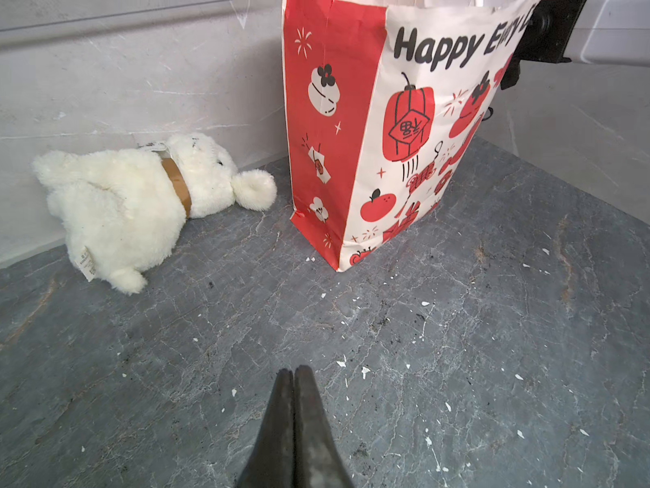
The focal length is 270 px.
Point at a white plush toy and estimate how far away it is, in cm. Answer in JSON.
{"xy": [123, 205], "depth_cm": 30.4}
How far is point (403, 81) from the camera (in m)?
0.200
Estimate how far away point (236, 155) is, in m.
0.500
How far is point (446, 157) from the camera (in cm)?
30.7
